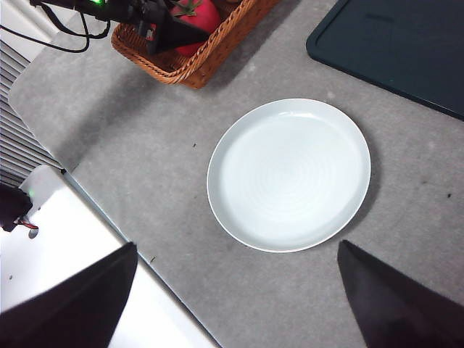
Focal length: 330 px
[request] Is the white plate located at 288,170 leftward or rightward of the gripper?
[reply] Confirmed: right.
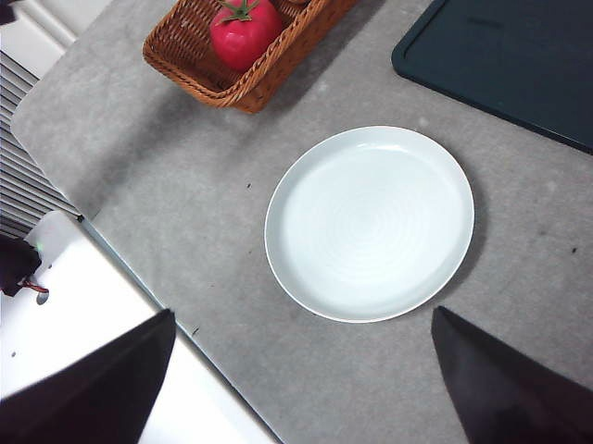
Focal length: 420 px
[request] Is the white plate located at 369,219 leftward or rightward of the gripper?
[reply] Confirmed: right.
